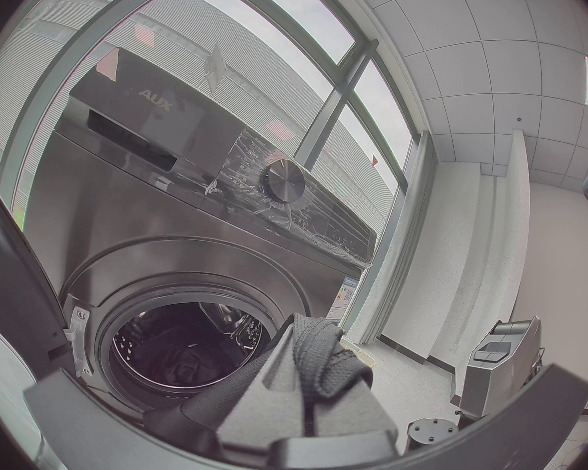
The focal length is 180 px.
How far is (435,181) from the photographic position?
213.2cm

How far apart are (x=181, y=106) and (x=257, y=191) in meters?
0.134

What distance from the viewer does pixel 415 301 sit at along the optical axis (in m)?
1.882

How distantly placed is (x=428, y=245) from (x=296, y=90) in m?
2.330

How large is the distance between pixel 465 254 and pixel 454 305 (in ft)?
2.119

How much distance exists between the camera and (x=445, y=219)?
1906mm

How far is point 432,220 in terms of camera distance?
6.651 ft

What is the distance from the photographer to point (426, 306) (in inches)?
69.66

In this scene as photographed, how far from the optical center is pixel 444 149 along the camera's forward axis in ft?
6.286

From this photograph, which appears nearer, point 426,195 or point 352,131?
point 352,131

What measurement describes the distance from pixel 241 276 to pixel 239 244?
1.86 inches

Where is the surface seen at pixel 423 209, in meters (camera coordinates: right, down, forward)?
(1.711, -0.329, 1.999)

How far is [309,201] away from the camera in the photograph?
267 mm

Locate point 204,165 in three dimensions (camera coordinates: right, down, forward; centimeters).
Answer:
(-9.7, -7.4, 17.2)

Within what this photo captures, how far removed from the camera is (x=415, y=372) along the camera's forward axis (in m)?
1.309

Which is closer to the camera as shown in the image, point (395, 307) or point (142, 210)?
point (142, 210)

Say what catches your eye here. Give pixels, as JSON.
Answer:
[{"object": "cloth", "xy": [327, 353]}]
